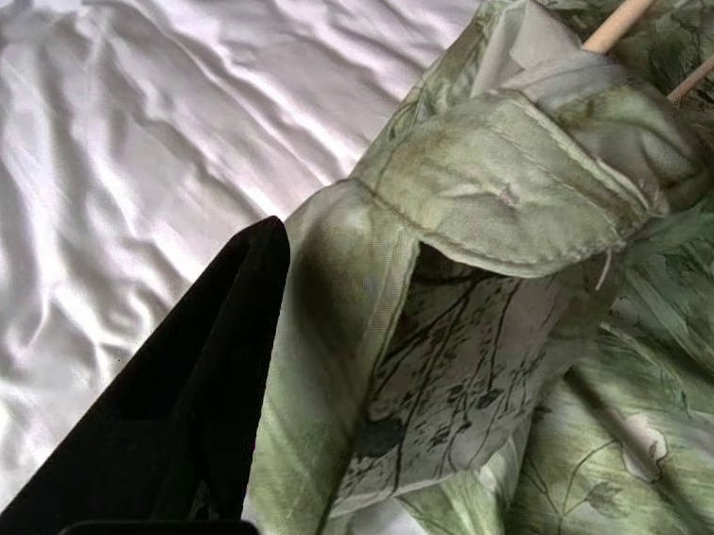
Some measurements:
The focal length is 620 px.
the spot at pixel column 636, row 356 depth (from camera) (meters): 0.34
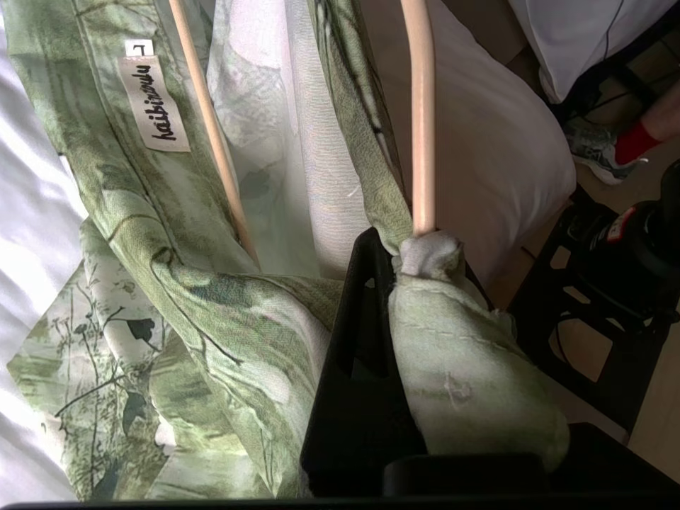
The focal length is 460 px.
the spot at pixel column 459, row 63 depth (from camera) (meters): 0.51
